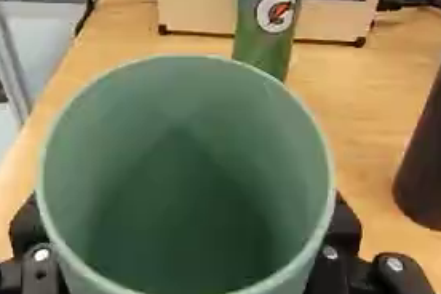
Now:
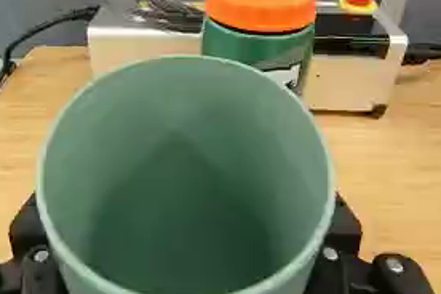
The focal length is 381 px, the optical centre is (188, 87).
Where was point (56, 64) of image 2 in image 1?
[128, 5]
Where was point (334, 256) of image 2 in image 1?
on the gripper
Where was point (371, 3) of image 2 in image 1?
out of view
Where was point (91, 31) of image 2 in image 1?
out of view
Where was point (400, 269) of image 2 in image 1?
on the gripper
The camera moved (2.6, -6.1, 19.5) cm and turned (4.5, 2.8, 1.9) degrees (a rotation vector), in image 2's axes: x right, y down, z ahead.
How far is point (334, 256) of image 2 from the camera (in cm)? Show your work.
Match in image 1: it moves with the camera, so can't triangulate
Estimated depth ≈ 12.2 cm
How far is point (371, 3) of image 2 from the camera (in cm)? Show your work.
Match in image 1: out of view, so can't triangulate
Estimated depth ≈ 47.8 cm
